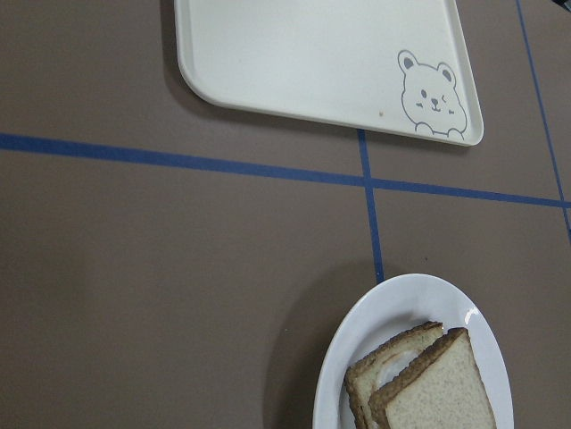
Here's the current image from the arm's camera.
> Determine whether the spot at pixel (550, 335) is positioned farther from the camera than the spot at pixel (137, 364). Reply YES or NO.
YES
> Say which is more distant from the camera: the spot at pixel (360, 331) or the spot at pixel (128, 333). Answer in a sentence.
The spot at pixel (360, 331) is deeper.
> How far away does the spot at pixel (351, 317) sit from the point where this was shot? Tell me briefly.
Maybe 30.1 centimetres.
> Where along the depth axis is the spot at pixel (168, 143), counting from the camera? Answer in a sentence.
It's about 29.5 centimetres away.
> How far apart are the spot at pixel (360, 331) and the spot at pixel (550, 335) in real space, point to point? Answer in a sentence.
That's roughly 34.1 centimetres.
